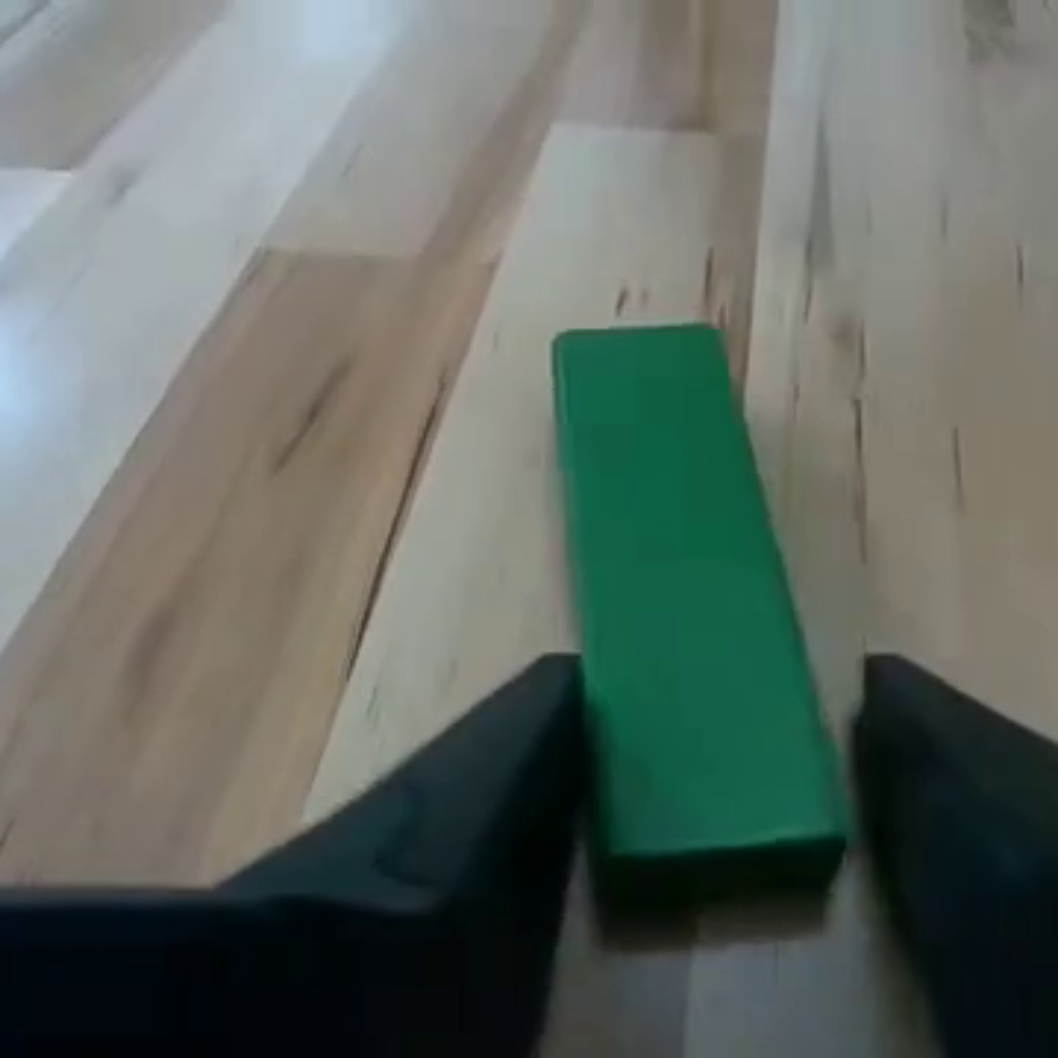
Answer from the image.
Q1. What depth would a depth sensor at the camera report for the green block, in centimeters?
A1. 9.0 cm

Q2. Estimate the green block's real width, not how big it looks in the image. In centimeters, please.
A2. 2.4 cm

